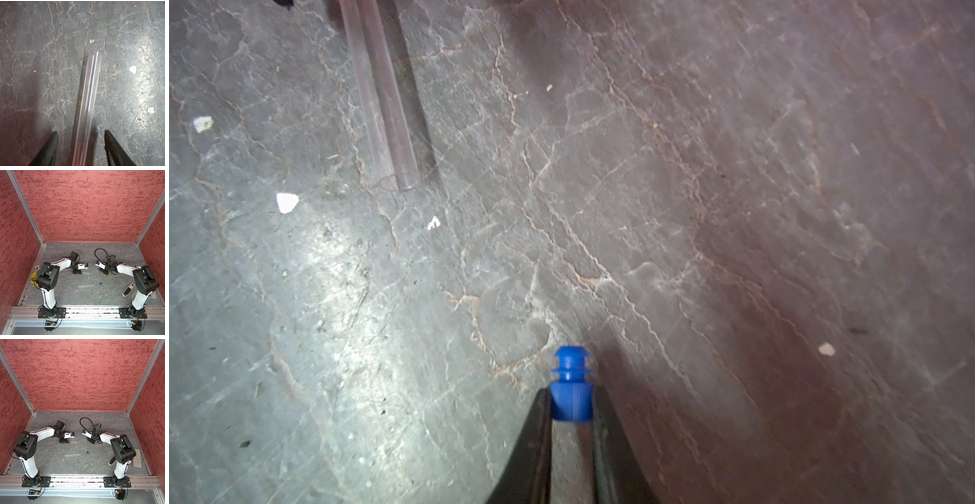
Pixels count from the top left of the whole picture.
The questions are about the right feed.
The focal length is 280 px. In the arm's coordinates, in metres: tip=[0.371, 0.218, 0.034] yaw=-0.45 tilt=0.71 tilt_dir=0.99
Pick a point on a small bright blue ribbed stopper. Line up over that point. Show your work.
Small bright blue ribbed stopper: pixel (568, 367)
Spot straight below the gripper: (568, 409)
Error right in the image: about -0.001 m
Error up in the image: about 0.013 m
Image right, in the arm's axes = (cos(yaw), sin(yaw)) = (cos(-0.45), sin(-0.45)) = (0.900, -0.435)
Image up, in the arm's axes = (-sin(yaw), cos(yaw)) = (0.435, 0.900)
Move = error right * image right + error up * image up = -0.001 * (0.900, -0.435) + 0.013 * (0.435, 0.900) = (0.005, 0.012) m
Target = tip + move = (0.371, 0.218) + (0.005, 0.012) = (0.376, 0.230) m
Length of the move = sqrt(0.005^2 + 0.012^2) = 0.013 m
Lined up before the move (within 0.02 m)? 0.013 < 0.02, so yes
